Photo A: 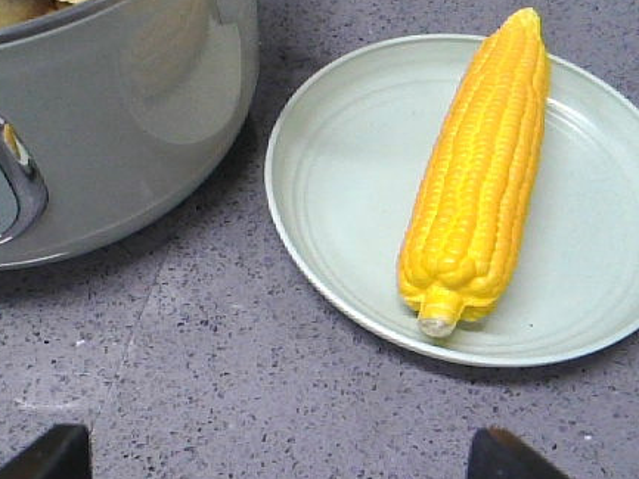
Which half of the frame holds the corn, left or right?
right
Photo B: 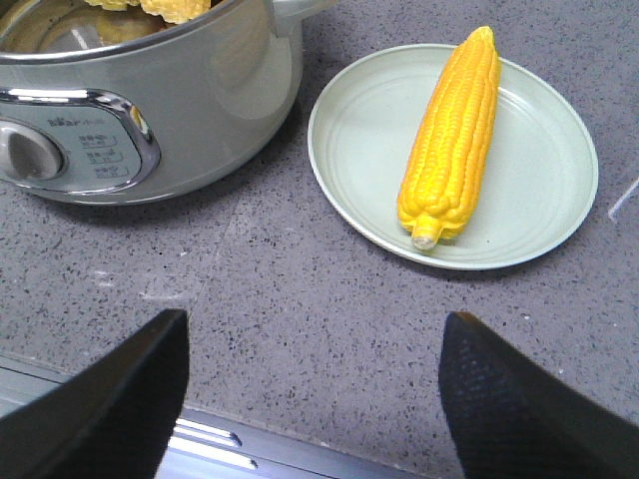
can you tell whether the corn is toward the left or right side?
right
